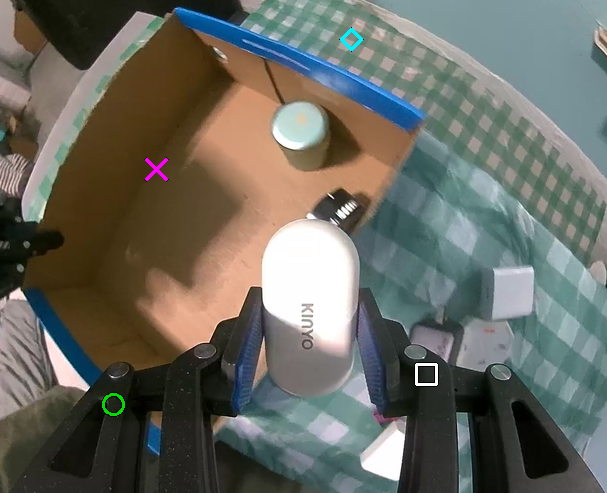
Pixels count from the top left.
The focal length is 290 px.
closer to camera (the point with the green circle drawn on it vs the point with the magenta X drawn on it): the point with the green circle drawn on it
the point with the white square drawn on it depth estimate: 6.5 centimetres
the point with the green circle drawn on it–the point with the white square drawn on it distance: 7.8 centimetres
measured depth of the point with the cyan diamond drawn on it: 59.7 centimetres
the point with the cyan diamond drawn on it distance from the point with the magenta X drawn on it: 60.8 centimetres
